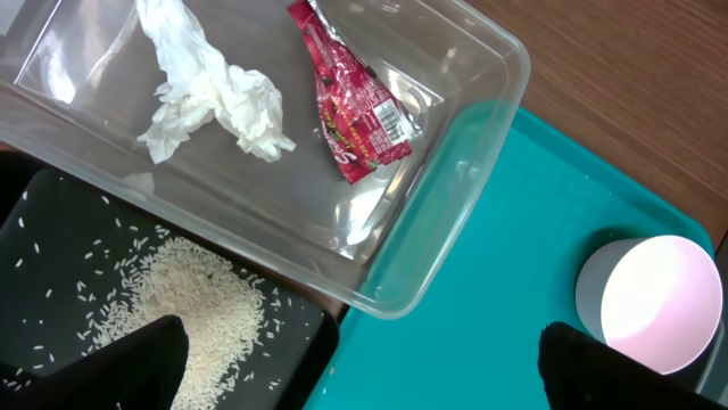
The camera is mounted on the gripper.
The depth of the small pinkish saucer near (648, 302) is 13.8 in.
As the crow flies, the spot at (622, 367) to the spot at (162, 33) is 10.3 in.
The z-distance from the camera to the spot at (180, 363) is 3.7 in.
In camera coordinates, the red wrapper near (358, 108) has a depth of 11.1 in.
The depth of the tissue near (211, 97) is 9.7 in.
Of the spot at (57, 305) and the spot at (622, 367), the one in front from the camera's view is the spot at (622, 367).
